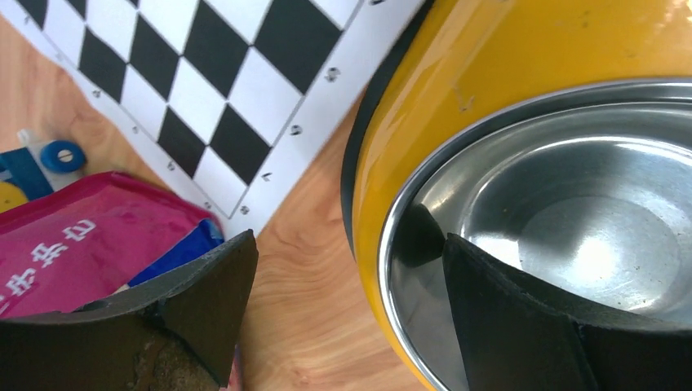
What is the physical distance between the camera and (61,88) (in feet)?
0.891

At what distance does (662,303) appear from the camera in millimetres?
128

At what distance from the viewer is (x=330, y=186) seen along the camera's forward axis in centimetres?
18.5

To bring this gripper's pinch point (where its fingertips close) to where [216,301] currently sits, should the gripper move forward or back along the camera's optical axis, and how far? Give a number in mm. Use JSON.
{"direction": "back", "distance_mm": 45}

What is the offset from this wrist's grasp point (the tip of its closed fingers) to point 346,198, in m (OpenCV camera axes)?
(-0.002, -0.018, 0.026)

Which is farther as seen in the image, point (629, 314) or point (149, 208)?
point (149, 208)

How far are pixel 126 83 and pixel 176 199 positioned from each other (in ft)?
0.270

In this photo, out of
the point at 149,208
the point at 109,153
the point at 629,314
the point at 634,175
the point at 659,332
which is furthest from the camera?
the point at 109,153

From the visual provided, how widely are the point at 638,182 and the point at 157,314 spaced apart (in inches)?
5.64

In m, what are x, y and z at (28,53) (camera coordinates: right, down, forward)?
(-0.254, -0.114, 0.274)

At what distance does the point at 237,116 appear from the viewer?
7.66 inches

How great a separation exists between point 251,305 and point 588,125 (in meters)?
0.248

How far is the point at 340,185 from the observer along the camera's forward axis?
0.182 metres

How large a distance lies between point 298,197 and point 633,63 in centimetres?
15.6

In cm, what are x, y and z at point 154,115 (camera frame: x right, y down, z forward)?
(-12.9, -5.5, 22.9)

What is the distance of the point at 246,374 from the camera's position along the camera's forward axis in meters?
0.331

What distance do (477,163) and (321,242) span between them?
110mm

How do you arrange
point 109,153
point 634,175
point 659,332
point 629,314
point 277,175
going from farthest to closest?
point 109,153 > point 277,175 > point 634,175 > point 629,314 > point 659,332

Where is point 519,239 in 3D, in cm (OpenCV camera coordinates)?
(6.8, 1.7, 14.4)

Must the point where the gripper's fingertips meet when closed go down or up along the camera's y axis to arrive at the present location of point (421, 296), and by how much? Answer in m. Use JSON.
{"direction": "down", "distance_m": 0.023}

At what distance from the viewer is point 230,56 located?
179mm

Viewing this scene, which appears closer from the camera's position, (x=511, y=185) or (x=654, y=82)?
(x=654, y=82)

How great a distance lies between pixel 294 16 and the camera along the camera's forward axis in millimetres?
153

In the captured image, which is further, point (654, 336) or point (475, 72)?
point (475, 72)

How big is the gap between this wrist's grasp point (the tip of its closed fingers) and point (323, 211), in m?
0.049

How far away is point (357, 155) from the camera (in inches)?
6.29

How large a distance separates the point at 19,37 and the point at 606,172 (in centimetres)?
39.1
